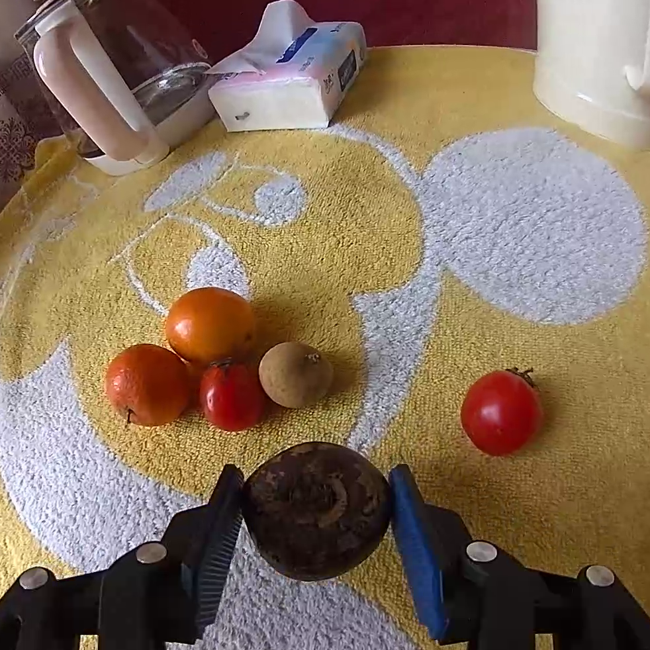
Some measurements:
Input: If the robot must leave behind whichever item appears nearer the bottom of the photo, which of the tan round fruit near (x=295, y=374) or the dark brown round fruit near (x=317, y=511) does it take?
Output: the tan round fruit
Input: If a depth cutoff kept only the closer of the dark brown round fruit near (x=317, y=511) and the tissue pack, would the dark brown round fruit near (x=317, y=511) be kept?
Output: yes
